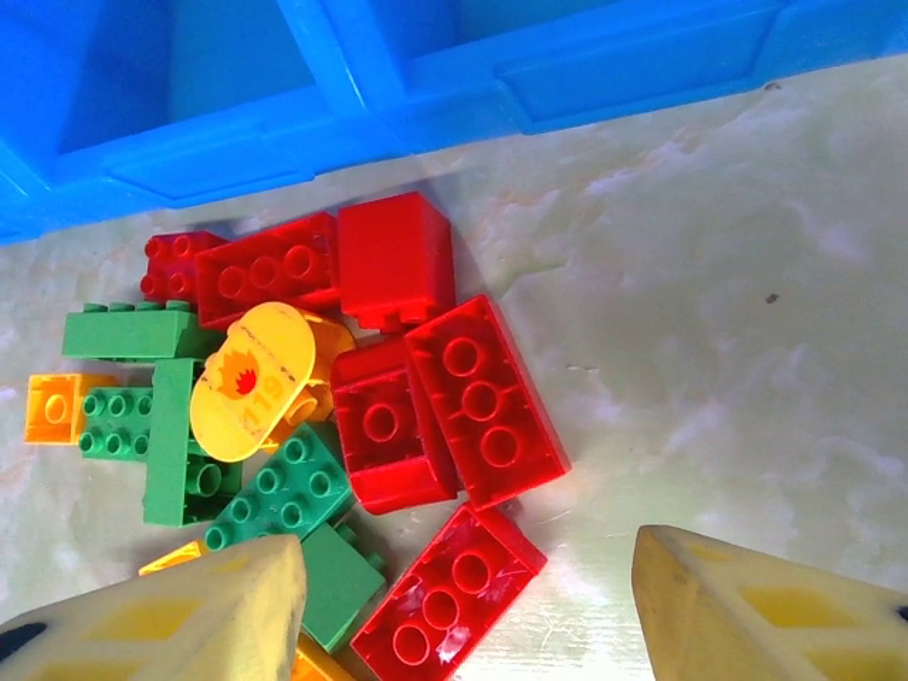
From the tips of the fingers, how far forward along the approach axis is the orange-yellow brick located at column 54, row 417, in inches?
Something like 5.6 in.
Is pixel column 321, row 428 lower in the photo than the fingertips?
No.
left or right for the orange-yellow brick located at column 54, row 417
Easy: left.
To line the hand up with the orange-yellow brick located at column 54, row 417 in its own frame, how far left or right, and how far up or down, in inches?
It's 7.3 in left and 2.5 in down.
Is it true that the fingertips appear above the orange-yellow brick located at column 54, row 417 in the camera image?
No.
